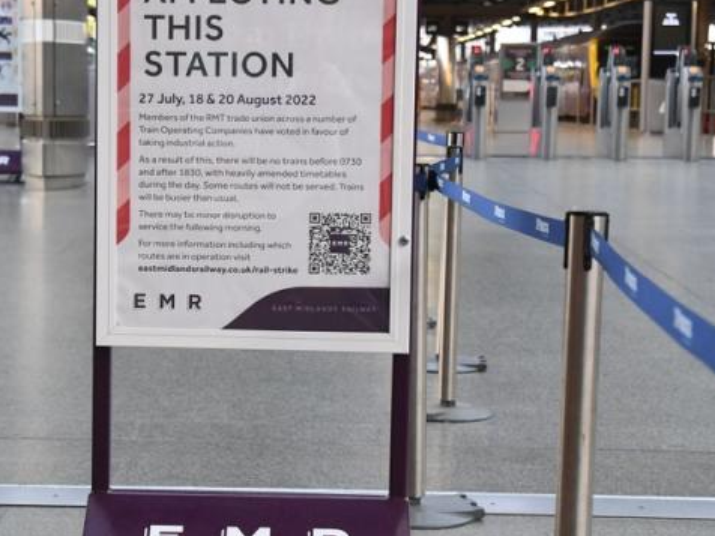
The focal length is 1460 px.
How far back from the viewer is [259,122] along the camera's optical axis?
10.2 feet

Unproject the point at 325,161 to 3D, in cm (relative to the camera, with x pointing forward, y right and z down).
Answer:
(313, -7, -23)

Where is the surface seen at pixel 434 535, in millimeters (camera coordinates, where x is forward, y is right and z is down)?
(3715, 195, 676)

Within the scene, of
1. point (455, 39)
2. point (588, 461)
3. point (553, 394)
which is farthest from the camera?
point (455, 39)

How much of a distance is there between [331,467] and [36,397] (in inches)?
51.3

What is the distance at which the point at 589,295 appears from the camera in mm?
2528

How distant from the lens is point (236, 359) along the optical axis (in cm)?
585

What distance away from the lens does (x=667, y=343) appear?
251 inches

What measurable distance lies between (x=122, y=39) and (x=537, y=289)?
5.06 m

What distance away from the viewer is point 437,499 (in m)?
3.97

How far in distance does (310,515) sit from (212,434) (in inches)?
58.1

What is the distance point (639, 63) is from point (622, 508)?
33.0 meters

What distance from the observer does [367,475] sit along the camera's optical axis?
4219 millimetres

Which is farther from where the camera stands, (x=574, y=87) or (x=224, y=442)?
(x=574, y=87)

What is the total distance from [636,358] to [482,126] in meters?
15.9

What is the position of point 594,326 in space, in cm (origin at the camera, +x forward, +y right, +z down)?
(253, 40, 10)

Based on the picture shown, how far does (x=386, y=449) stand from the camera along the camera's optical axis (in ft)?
14.9

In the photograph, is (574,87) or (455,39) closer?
(574,87)

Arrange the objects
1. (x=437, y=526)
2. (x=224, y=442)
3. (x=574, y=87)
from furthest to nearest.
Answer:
(x=574, y=87)
(x=224, y=442)
(x=437, y=526)

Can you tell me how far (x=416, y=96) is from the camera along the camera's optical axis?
3253mm

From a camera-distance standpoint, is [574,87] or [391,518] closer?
[391,518]

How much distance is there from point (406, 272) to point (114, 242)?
637 millimetres

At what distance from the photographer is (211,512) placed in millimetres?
3197
